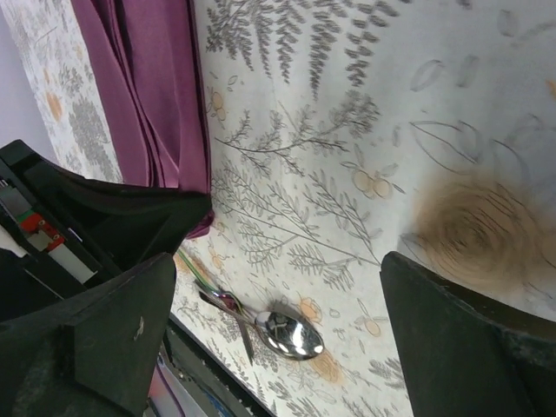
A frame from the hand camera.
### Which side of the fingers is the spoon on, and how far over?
That's 0.6cm to the right.

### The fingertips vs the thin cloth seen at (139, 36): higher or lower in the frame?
The fingertips are lower in the frame.

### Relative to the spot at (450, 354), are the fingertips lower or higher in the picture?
The fingertips are higher in the picture.

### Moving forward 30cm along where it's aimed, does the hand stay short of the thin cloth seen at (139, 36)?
no

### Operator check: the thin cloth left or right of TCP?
Looks like left.

